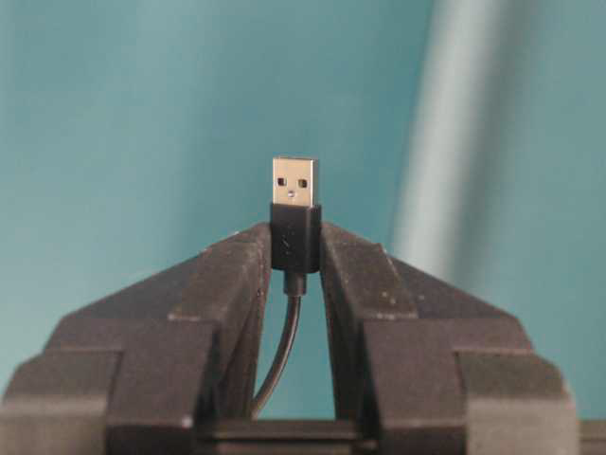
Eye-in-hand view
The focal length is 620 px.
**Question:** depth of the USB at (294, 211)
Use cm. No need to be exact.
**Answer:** 16 cm.

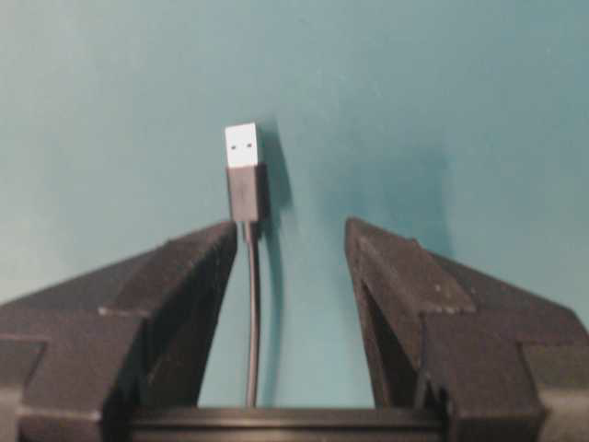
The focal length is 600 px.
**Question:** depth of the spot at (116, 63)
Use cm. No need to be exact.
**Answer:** 21 cm.

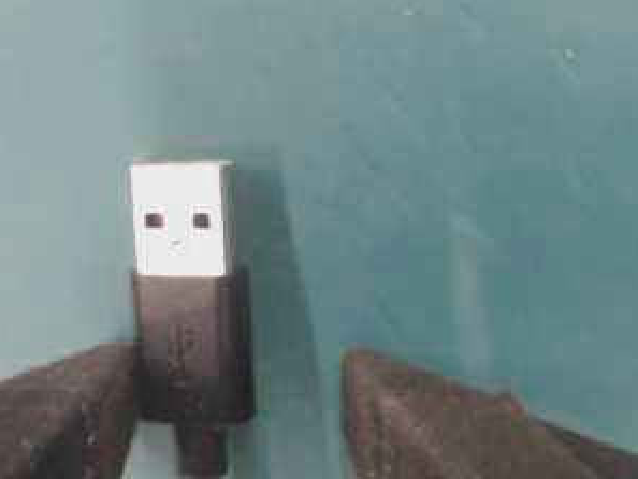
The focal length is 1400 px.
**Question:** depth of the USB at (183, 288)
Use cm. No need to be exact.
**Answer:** 16 cm.

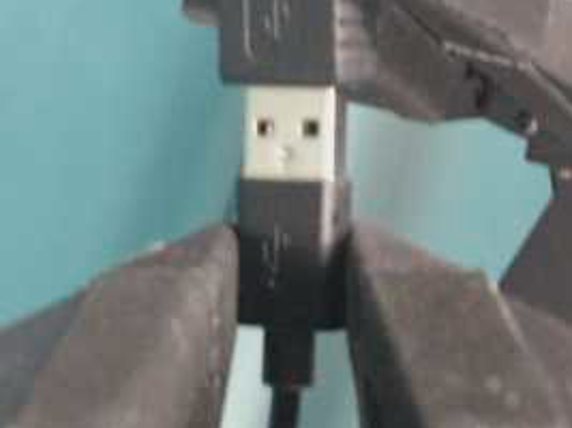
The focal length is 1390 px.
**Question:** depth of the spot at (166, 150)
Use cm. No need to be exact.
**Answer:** 50 cm.

